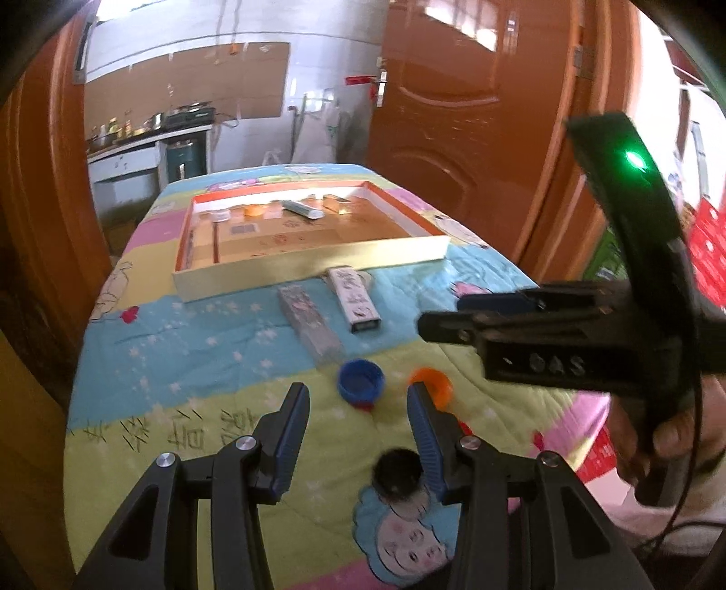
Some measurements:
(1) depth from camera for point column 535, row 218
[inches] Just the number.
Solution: 22.0
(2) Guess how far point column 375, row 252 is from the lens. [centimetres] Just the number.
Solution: 28.0
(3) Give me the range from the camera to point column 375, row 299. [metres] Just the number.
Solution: 0.252
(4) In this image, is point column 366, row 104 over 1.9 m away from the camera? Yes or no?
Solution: no
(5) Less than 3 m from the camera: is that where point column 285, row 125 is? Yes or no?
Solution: yes
